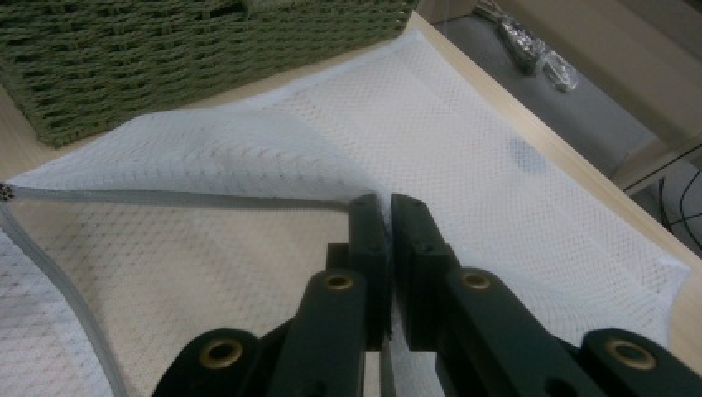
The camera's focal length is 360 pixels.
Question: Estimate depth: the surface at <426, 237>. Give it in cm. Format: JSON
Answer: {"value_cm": 8.5}

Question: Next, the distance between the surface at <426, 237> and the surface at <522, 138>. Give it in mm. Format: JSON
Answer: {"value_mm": 360}

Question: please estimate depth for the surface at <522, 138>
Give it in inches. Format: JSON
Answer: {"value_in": 15.4}

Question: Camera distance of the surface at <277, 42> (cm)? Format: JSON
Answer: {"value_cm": 30.3}

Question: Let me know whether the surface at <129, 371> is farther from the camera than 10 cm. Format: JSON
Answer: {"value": true}

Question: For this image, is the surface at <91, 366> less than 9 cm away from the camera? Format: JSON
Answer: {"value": false}

